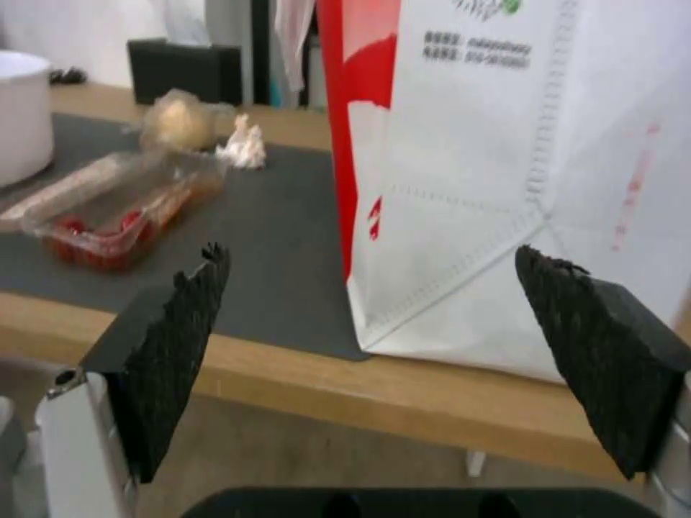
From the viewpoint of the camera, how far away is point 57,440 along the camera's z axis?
6.2cm

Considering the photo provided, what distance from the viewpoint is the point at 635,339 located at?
0.258 ft

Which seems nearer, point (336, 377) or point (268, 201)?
point (336, 377)

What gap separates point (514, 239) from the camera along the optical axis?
21.7 centimetres

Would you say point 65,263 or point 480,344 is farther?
point 65,263

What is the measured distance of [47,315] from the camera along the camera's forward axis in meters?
0.268

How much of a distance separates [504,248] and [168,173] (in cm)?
42.2

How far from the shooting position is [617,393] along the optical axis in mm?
84

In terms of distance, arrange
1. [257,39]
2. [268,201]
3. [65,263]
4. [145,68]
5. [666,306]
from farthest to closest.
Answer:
1. [257,39]
2. [145,68]
3. [268,201]
4. [65,263]
5. [666,306]

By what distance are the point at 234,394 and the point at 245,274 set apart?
0.332ft

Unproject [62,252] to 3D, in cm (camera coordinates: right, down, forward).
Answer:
(-25.7, -0.5, 31.3)

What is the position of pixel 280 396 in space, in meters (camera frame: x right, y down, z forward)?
(-0.046, 0.071, 0.242)

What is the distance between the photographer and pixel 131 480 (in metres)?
0.076

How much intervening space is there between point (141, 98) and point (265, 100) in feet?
1.033

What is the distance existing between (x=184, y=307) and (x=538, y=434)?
0.225 m

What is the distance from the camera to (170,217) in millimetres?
375

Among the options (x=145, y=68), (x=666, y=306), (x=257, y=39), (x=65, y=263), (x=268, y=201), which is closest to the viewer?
(x=666, y=306)

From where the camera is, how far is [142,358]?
0.079 metres

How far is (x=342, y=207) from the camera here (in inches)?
11.02

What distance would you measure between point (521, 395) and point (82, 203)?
1.418ft

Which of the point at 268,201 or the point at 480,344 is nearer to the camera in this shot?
the point at 480,344

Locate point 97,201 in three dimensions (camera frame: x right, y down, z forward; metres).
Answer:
(-0.277, -0.049, 0.386)

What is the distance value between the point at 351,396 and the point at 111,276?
230 mm
